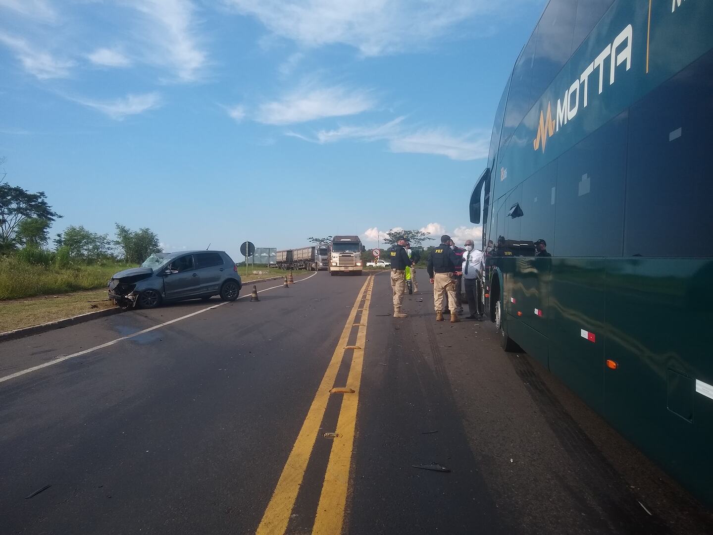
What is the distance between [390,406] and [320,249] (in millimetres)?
49468

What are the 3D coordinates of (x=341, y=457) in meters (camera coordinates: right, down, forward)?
(-0.12, 1.53, 4.36)

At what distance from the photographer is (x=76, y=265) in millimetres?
26109

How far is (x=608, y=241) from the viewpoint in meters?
3.96

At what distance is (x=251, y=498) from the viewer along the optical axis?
370cm

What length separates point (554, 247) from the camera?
5.36m

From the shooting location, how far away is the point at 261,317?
13648 mm

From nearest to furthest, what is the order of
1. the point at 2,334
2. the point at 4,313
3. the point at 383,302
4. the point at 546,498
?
the point at 546,498
the point at 2,334
the point at 4,313
the point at 383,302

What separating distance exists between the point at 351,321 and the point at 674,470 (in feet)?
32.0

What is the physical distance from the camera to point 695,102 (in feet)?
9.47

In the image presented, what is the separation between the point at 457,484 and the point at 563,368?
1.76m

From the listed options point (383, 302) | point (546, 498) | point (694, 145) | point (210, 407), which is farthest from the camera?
point (383, 302)

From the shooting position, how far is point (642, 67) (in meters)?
3.50

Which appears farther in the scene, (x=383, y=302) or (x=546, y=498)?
(x=383, y=302)

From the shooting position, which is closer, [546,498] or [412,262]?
[546,498]

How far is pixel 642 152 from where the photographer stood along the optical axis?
136 inches

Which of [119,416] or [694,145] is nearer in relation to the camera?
[694,145]

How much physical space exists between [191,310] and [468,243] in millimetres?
8164

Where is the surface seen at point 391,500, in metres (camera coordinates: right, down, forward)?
(0.24, 1.56, 3.65)

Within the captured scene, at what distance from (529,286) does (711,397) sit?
12.6 ft

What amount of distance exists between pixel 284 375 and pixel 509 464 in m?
3.69

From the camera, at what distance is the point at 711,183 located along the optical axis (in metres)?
2.73

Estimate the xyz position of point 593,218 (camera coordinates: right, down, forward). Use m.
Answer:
(1.88, -0.39, 4.30)
